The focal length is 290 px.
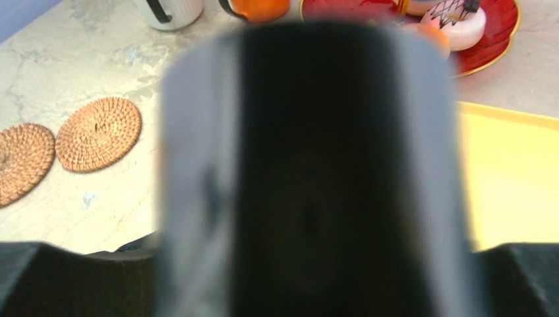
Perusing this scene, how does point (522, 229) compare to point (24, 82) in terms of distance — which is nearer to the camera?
point (522, 229)

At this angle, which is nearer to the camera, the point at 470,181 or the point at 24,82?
the point at 470,181

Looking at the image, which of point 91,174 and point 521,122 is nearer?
point 521,122

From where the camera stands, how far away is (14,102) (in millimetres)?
366

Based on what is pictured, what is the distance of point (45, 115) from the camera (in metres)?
0.35

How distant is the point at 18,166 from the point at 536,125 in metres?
0.54

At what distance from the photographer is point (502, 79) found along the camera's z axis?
12.16 inches

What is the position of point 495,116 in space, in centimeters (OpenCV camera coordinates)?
(20.8, -4.6, 28.1)

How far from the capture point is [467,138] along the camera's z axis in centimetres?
27.4

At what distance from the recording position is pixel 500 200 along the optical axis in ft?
0.80

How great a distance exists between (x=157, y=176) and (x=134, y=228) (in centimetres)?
5.5

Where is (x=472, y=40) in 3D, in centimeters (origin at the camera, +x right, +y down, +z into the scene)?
(20.7, -13.5, 31.2)

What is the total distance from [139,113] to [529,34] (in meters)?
0.47

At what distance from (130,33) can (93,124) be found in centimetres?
16.7

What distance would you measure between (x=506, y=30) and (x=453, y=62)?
5.7 cm

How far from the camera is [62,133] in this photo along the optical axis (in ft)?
1.07

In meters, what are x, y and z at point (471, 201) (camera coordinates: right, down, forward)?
(0.161, 0.033, 0.245)

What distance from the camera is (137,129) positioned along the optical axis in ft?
1.05

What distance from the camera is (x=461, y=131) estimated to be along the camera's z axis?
0.28 m

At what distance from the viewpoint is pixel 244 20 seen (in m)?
0.39

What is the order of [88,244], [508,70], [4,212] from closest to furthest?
[88,244]
[4,212]
[508,70]

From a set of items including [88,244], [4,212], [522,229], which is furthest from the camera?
[4,212]

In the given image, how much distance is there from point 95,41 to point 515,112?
1.753ft
